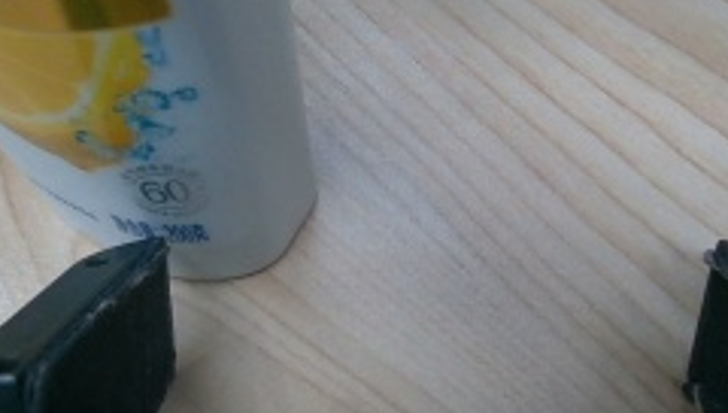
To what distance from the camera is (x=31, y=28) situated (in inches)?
2.42

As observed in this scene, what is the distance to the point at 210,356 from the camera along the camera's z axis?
0.101m

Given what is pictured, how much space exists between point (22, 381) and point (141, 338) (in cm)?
2.3

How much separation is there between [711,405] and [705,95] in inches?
2.54

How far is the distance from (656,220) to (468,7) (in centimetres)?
5.9

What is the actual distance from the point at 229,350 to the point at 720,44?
113mm

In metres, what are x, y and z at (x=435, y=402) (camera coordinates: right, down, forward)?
(0.011, 0.029, 0.098)

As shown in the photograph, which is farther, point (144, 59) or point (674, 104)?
point (674, 104)

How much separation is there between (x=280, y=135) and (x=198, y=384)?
0.040m

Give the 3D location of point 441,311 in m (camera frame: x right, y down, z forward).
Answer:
(0.012, 0.017, 0.105)

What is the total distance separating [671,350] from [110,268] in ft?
0.272

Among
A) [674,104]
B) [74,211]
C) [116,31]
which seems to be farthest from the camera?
[674,104]

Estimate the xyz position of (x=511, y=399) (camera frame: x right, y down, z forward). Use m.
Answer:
(0.022, 0.029, 0.098)

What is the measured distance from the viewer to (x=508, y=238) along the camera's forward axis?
0.368 ft

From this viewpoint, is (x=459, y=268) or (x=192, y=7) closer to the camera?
(x=192, y=7)

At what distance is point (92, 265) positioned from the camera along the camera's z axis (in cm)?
8.0

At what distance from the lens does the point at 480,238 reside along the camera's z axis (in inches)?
4.41

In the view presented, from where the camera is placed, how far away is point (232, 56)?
0.238ft

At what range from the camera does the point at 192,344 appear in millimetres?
103

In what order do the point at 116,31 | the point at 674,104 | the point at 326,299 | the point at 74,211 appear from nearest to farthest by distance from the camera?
the point at 116,31 → the point at 74,211 → the point at 326,299 → the point at 674,104

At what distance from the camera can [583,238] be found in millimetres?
112

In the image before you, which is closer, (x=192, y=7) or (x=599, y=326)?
(x=192, y=7)

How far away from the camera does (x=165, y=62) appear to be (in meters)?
0.068
